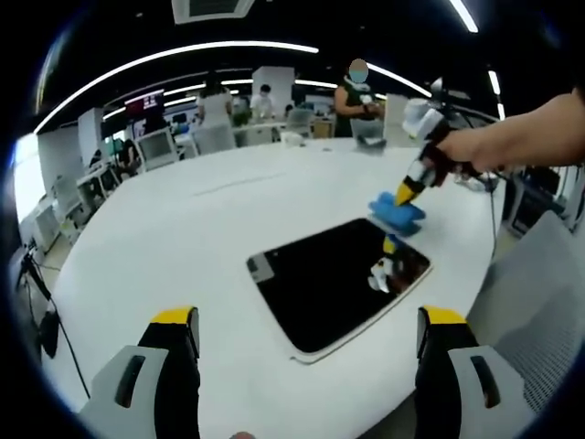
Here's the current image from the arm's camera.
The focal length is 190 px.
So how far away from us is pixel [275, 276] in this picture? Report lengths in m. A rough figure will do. Around 0.23 m.
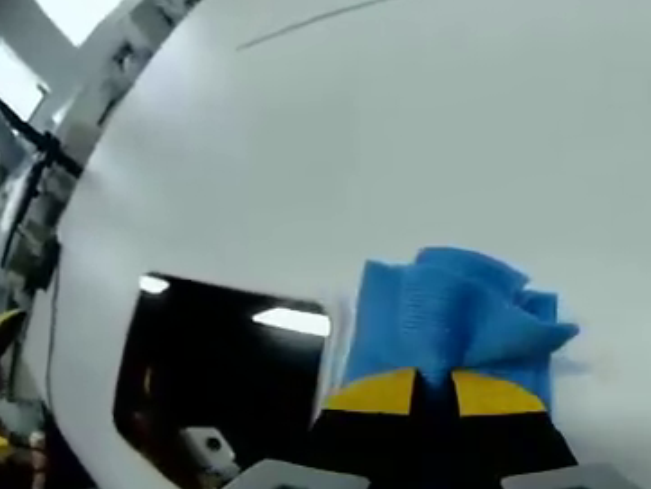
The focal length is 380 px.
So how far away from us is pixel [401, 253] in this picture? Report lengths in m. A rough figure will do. Around 0.21 m.
